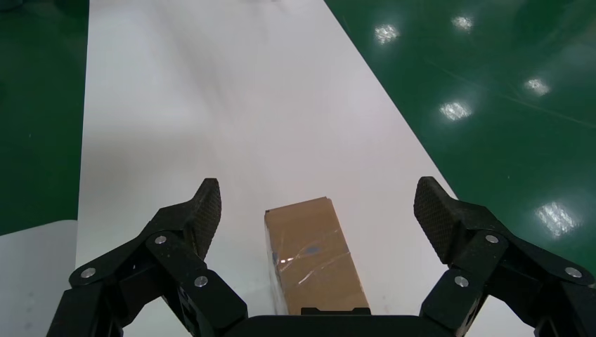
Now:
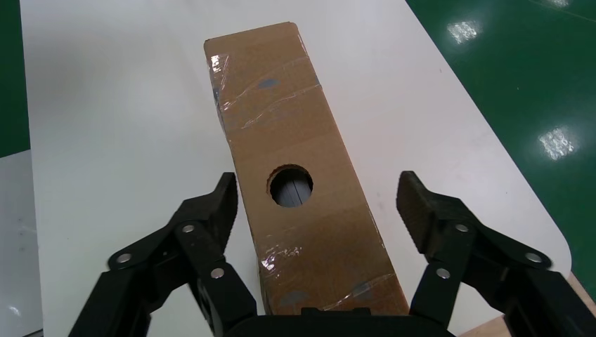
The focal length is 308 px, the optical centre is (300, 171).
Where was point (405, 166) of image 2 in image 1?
[406, 271]
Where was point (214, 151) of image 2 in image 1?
[238, 250]
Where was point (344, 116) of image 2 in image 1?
[352, 222]
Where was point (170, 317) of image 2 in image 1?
out of view
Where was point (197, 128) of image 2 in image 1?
[223, 228]
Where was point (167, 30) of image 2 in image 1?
[202, 137]
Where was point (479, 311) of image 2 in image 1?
out of view
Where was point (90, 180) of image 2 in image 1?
hidden
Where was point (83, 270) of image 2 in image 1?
out of view
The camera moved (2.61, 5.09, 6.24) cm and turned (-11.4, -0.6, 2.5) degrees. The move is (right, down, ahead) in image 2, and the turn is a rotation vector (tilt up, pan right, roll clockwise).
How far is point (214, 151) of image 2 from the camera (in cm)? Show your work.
Match in image 1: (238, 250)
Lens distortion: small
Without the rotation = (238, 250) rotated by (11.4, 0.6, -2.5) degrees = (245, 189)
Disparity in y = 189 - 151 = 38 px
Pixels from centre = 189 - 171 = 18 px
Depth = (focal length · move down - pixels from centre · move ahead) / disparity = (308 · 5.09 - 18 · 6.24) / 38 = (1567.72 - 112.32) / 38 = 1455.4 / 38 = 38.3 cm
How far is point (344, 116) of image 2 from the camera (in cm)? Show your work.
Match in image 1: (352, 222)
Lens distortion: small
Without the rotation = (352, 222) rotated by (11.4, 0.6, -2.5) degrees = (356, 158)
Disparity in y = 158 - 116 = 42 px
Pixels from centre = 158 - 171 = -13 px
Depth = (focal length · move down - pixels from centre · move ahead) / disparity = (308 · 5.09 - (-13) · 6.24) / 42 = (1567.72 - (-81.12)) / 42 = 1648.84 / 42 = 39.3 cm
